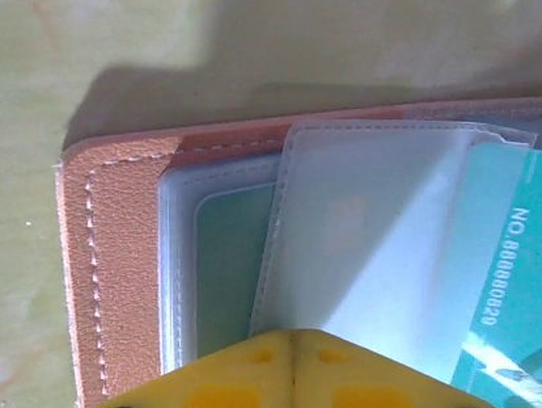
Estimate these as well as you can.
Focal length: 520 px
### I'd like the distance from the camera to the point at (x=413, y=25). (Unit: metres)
0.087 m

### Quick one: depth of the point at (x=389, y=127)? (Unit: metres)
0.090 m

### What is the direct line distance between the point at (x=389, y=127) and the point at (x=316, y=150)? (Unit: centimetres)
1.7 cm

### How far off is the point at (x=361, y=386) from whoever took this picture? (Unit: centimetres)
7.2 cm

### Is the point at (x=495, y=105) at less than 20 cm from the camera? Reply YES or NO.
YES

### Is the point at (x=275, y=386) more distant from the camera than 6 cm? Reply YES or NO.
YES

